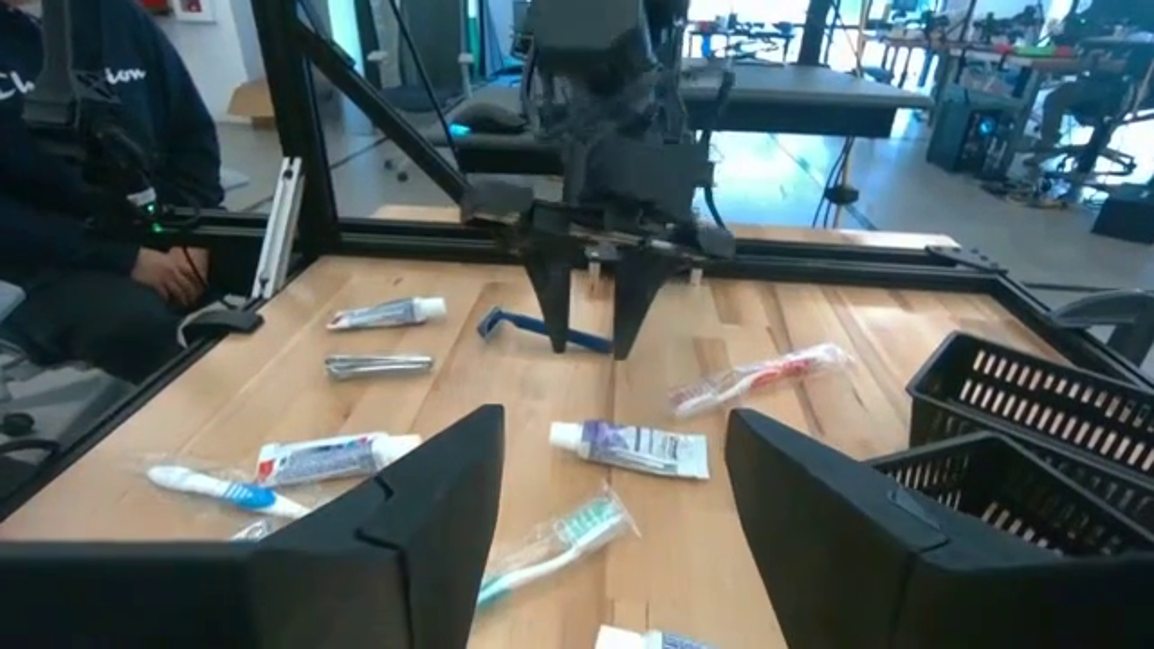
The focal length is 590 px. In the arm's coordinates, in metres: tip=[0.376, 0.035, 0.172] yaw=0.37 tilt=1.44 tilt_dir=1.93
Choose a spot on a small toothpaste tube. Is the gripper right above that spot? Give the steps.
Small toothpaste tube: pixel (631, 447)
Spot straight below the gripper: below the image
Offset right in the image: about 0.032 m
Offset up in the image: about 0.200 m
Image right, in the arm's axes = (cos(yaw), sin(yaw)) = (cos(0.37), sin(0.37)) = (0.932, 0.362)
Image up, in the arm's axes = (-sin(yaw), cos(yaw)) = (-0.362, 0.932)
Move = offset right * image right + offset up * image up = 0.032 * (0.932, 0.362) + 0.200 * (-0.362, 0.932) = (-0.043, 0.198) m
New position = tip + move = (0.376, 0.035) + (-0.043, 0.198) = (0.333, 0.233) m
Distance to move = sqrt((-0.043)^2 + 0.198^2) = 0.203 m
Lined up (within 0.02 m)? 0.203 >= 0.02, so no
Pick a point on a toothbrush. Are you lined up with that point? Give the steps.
Toothbrush: pixel (595, 523)
Spot straight below the gripper: below the image
Offset right in the image: about 0.007 m
Offset up in the image: about 0.141 m
Image right, in the arm's axes = (cos(yaw), sin(yaw)) = (cos(0.37), sin(0.37)) = (0.932, 0.362)
Image up, in the arm's axes = (-sin(yaw), cos(yaw)) = (-0.362, 0.932)
Move = offset right * image right + offset up * image up = 0.007 * (0.932, 0.362) + 0.141 * (-0.362, 0.932) = (-0.045, 0.134) m
New position = tip + move = (0.376, 0.035) + (-0.045, 0.134) = (0.331, 0.169) m
Distance to move = sqrt((-0.045)^2 + 0.134^2) = 0.141 m
Lined up (within 0.02 m)? 0.141 >= 0.02, so no
